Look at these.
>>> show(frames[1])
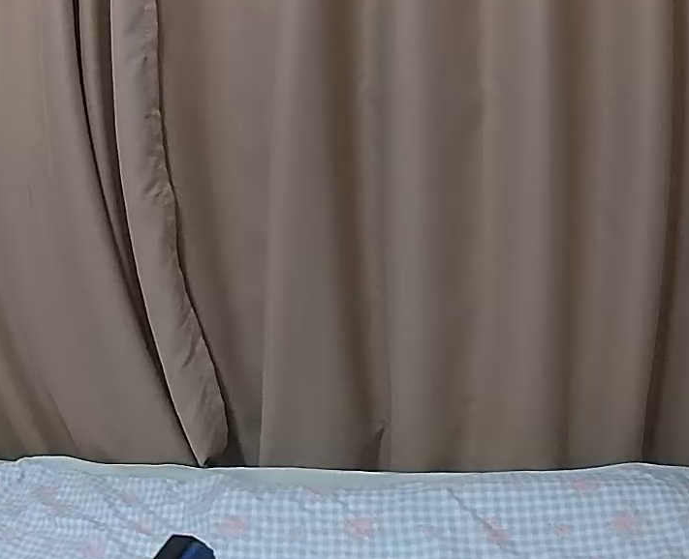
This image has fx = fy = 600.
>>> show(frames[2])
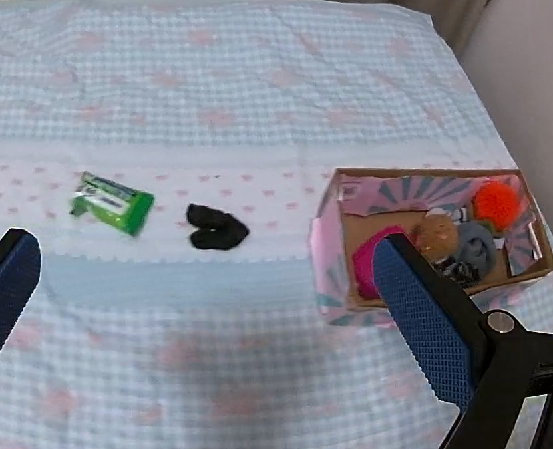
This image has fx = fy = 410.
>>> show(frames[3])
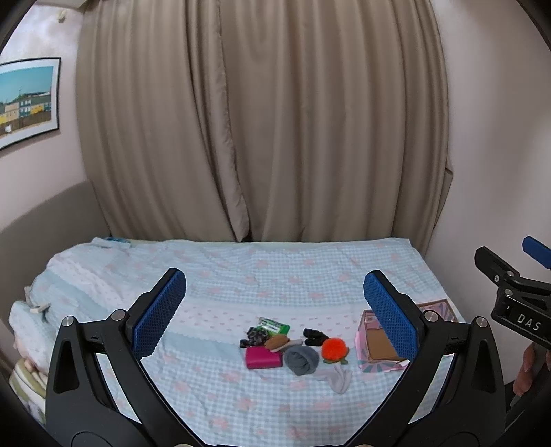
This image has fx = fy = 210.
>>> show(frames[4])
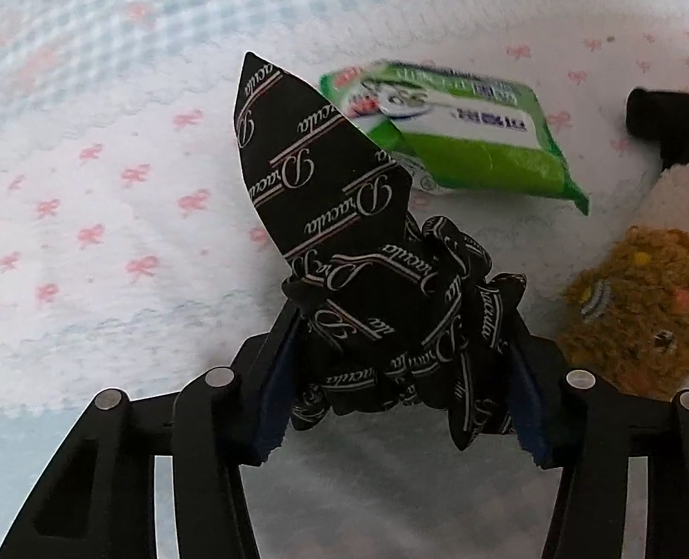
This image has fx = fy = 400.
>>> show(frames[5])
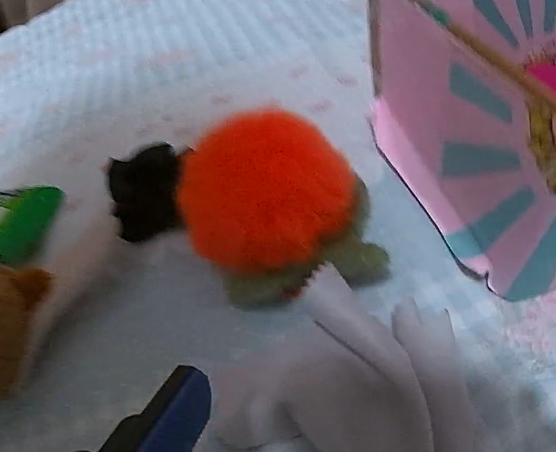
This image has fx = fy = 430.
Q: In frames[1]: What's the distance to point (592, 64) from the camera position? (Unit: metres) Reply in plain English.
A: The camera is separated from point (592, 64) by 0.804m.
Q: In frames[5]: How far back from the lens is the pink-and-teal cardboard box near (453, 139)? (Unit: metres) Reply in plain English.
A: The pink-and-teal cardboard box near (453, 139) lies at roughly 0.167m from the camera.
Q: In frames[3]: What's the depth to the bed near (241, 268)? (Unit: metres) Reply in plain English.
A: In camera coordinates, the bed near (241, 268) has a depth of 0.933m.
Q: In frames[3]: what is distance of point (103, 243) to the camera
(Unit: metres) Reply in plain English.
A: Relative to the camera, point (103, 243) sits at a depth of 1.098m.
